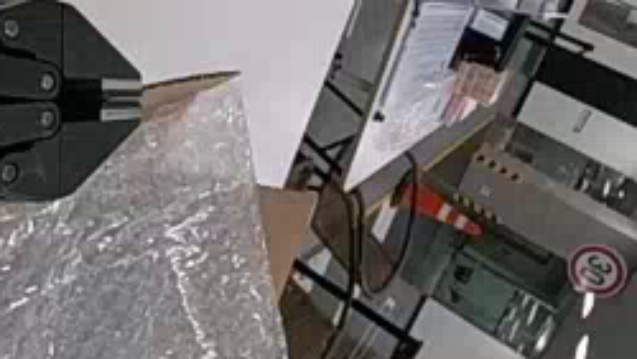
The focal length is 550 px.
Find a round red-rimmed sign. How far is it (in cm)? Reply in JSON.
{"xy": [597, 260], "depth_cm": 454.3}
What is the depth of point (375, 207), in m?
4.626
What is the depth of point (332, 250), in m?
2.031
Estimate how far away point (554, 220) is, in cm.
782.9
